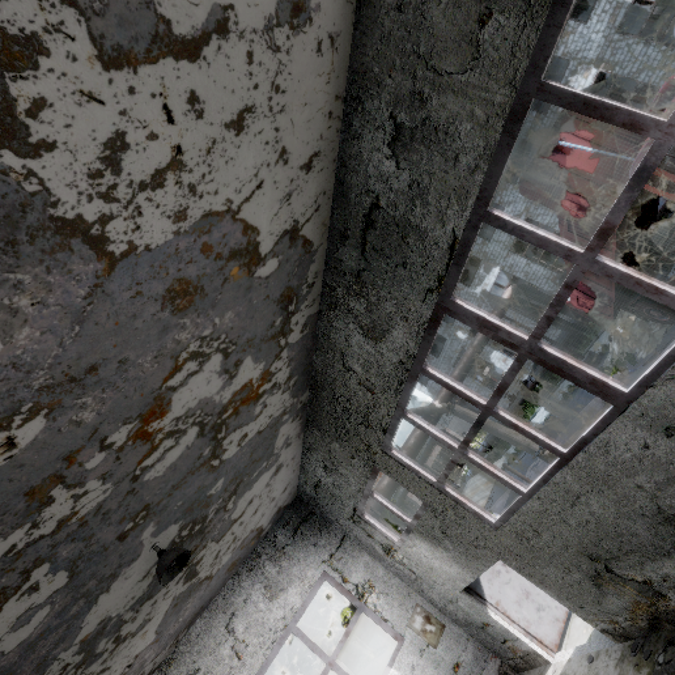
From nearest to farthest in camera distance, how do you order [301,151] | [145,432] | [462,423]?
1. [301,151]
2. [145,432]
3. [462,423]

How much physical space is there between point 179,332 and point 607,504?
19.3 feet

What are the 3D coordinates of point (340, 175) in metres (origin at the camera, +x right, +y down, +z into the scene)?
(0.05, -2.06, 5.17)

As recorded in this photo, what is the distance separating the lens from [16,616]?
4767mm

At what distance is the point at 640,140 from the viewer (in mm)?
10156

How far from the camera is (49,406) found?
359cm

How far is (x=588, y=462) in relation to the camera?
5.42 m

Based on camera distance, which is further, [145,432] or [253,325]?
[253,325]

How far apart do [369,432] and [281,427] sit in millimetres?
1739

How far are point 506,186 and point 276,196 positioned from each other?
26464mm

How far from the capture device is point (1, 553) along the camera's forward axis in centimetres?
409

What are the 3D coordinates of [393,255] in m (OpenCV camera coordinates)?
(0.74, -1.09, 5.40)

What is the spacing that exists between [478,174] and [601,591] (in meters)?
6.93

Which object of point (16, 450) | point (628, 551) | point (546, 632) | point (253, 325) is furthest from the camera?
point (546, 632)

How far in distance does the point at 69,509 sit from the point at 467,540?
22.5ft

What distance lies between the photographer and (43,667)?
5806 millimetres

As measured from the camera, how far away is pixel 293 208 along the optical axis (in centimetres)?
487

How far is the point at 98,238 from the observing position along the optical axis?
123 inches

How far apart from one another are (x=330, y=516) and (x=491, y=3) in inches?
460

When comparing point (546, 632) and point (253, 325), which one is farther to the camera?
point (546, 632)

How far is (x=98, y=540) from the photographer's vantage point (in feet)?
17.3

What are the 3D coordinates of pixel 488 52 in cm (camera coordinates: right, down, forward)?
(134, -252, 345)

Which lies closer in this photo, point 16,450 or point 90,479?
point 16,450
